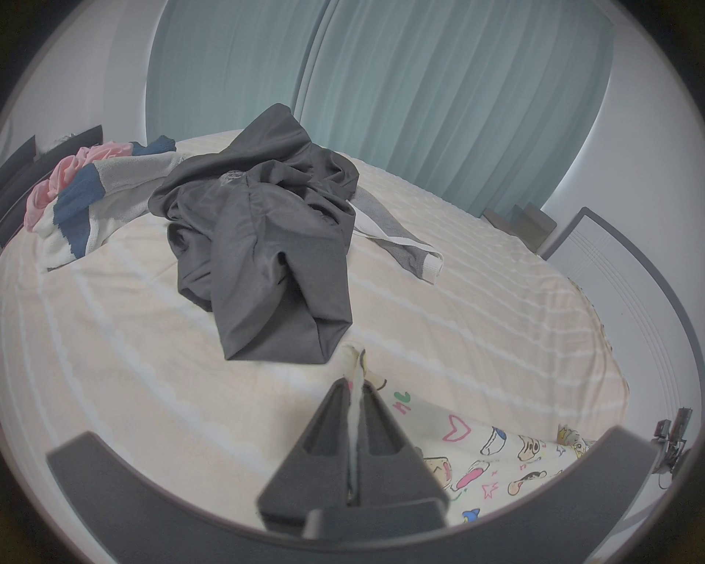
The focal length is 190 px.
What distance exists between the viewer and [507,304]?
36.8 cm

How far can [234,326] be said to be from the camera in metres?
0.100

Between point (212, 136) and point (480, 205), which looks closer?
point (212, 136)

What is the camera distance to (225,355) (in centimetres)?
10.7

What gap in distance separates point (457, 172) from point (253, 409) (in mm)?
1373

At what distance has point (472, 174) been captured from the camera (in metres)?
0.976

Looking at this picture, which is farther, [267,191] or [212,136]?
[212,136]

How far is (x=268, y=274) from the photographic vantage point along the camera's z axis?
0.294 ft

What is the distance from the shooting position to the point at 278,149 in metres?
0.208

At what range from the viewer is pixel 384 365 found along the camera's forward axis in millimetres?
191

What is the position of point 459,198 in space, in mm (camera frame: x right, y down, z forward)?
(721, -558, 1103)

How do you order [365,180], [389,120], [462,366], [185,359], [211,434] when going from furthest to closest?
[389,120] → [365,180] → [462,366] → [185,359] → [211,434]

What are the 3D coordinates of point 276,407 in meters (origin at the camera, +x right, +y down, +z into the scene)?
(-0.063, 0.104, 0.135)

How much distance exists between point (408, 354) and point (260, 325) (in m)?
0.169

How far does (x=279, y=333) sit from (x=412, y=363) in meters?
0.151

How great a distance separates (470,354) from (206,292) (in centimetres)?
31.6

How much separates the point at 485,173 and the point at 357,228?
1.171 meters

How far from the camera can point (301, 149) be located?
22.5cm

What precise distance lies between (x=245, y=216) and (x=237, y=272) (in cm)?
4.7

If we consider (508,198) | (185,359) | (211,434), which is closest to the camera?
(211,434)

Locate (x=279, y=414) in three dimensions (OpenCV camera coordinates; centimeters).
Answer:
(-5.9, 10.9, 13.2)

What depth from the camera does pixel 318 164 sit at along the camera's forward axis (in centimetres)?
31.9

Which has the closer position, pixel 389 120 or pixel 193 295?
pixel 193 295
